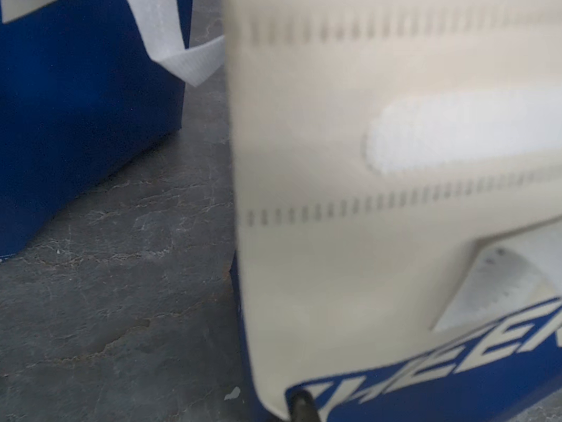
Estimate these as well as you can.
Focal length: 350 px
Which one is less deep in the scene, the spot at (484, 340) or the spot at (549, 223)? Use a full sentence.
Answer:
Of the spot at (484, 340) and the spot at (549, 223), nearest the camera position is the spot at (549, 223).
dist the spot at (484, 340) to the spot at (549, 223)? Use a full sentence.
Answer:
The distance of the spot at (484, 340) from the spot at (549, 223) is about 4.3 cm.
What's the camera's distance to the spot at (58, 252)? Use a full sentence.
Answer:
From the lens, the spot at (58, 252) is about 25.1 cm away.
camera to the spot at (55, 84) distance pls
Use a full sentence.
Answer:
The distance from the camera to the spot at (55, 84) is 16.7 cm.
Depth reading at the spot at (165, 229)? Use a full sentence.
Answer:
From where the picture was taken, the spot at (165, 229) is about 28.2 cm away.
